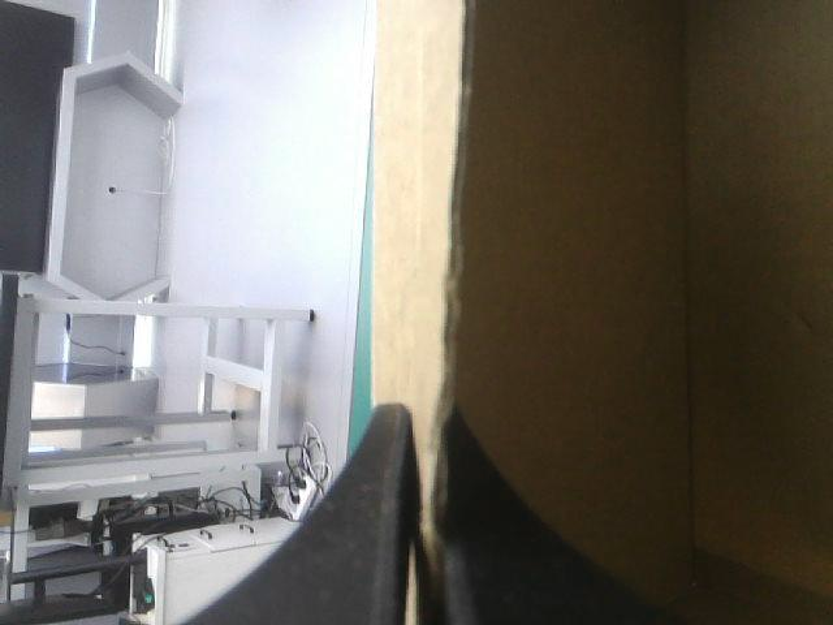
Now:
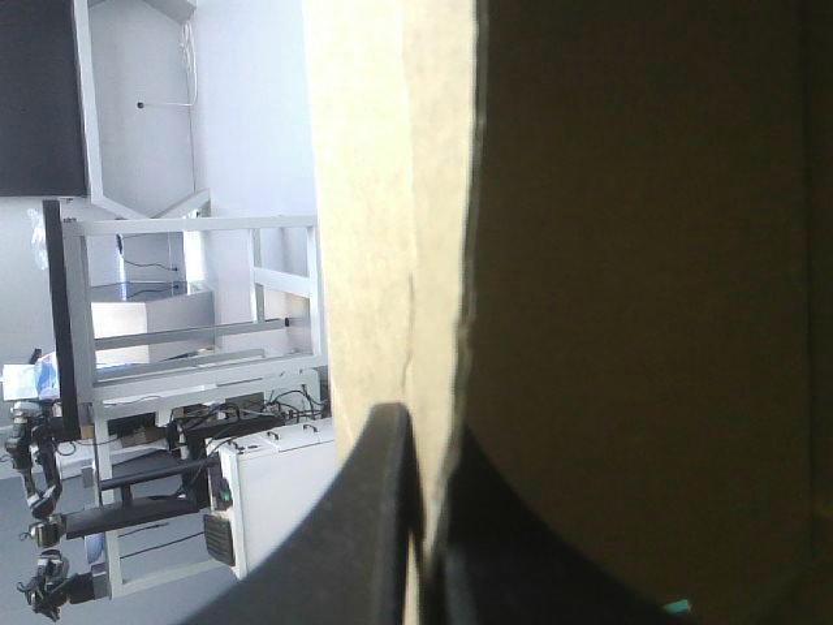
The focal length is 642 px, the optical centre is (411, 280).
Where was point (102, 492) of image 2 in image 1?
[12, 586]
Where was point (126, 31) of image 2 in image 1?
[109, 120]
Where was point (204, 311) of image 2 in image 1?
[147, 399]
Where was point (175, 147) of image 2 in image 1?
[140, 232]
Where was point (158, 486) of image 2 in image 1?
[74, 583]
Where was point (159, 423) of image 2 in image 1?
[81, 516]
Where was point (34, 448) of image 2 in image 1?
out of view
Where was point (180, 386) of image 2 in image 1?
[111, 474]
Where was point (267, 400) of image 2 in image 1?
[203, 496]
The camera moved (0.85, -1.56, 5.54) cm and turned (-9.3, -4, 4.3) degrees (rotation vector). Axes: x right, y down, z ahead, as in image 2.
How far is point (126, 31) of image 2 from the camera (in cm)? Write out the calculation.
Match in image 1: (109, 120)
Lens distortion: small
With the camera's turn undone = (109, 120) rotated by (9.3, 4, -4.3) degrees = (133, 33)
Disparity in x = 133 - 126 = 7 px, too small to triangulate
Depth ≈ 330.3 cm
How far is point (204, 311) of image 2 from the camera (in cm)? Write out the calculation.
Match in image 1: (147, 399)
Lens distortion: small
With the camera's turn undone = (147, 399) rotated by (9.3, 4, -4.3) degrees = (208, 309)
Disparity in x = 208 - 204 = 4 px, too small to triangulate
Depth ≈ 339.3 cm
